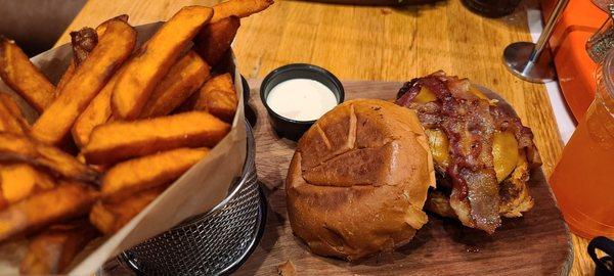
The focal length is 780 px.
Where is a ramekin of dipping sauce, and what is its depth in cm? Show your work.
Pixel: (299, 97)
Opposite edges: (268, 112), (337, 79)
Apparent size = sqrt((337 - 268)^2 + (112 - 79)^2) = 76 px
Real size ≈ 5.7 cm
Distance = focal length * real size / apparent size = 780 * 5.7 / 76 = 58.5 cm
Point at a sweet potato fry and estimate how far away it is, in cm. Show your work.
Pixel: (152, 136)
Opposite edges: (83, 148), (229, 125)
Apparent size = sqrt((229 - 83)^2 + (148 - 125)^2) = 148 px
Real size ≈ 7.7 cm
Distance = focal length * real size / apparent size = 780 * 7.7 / 148 = 40.6 cm
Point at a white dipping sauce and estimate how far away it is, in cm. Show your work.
Pixel: (301, 99)
Opposite edges: (266, 98), (336, 100)
Apparent size = sqrt((336 - 266)^2 + (100 - 98)^2) = 70 px
Real size ≈ 5.2 cm
Distance = focal length * real size / apparent size = 780 * 5.2 / 70 = 57.9 cm
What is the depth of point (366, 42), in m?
0.694
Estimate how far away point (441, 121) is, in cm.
51.9
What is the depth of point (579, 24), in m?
0.643
